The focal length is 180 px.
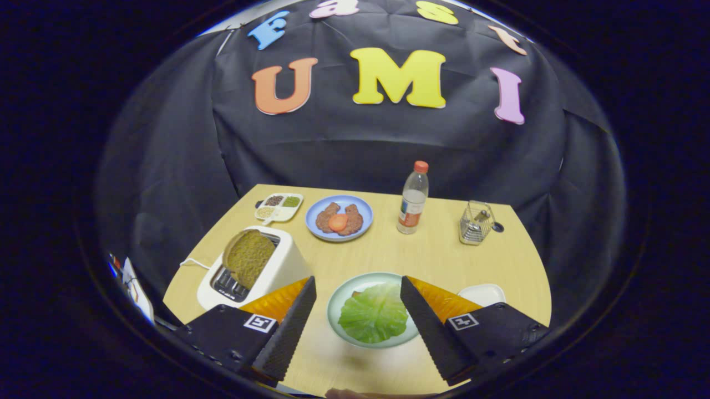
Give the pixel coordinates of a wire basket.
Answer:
(476,223)

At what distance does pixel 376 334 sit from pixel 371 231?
0.325 m

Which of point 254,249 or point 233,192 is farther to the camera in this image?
point 233,192

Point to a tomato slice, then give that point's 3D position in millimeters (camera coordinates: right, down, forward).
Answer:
[339,219], at (-60, 54, 503)

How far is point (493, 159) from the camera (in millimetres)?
595

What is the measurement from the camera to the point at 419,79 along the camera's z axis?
0.471 m

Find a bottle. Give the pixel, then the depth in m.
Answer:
[413,198], 0.412 m

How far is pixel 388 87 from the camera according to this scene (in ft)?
1.692

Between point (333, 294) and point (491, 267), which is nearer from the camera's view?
point (333, 294)

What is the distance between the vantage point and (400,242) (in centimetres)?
46.4

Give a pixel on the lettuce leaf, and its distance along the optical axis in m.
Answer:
(374, 318), 0.256 m

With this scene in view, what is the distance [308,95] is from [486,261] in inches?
34.84

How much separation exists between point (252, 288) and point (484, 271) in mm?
494

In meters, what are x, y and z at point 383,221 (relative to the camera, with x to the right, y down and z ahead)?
(0.069, 0.066, 0.540)

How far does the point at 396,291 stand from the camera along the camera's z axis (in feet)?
1.034

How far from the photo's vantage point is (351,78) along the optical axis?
0.507 m

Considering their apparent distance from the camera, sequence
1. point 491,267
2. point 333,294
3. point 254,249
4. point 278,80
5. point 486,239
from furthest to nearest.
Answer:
point 278,80 → point 486,239 → point 491,267 → point 333,294 → point 254,249

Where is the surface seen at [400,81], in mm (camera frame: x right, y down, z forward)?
(146, -511, 492)

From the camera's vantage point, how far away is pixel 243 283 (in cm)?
17.7

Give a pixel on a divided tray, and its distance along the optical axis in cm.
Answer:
(279, 207), 55.9 cm

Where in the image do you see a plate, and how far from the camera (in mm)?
(339, 299), 305 mm

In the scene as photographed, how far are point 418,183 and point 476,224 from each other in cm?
19.9

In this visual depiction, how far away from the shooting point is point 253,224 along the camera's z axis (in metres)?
0.508
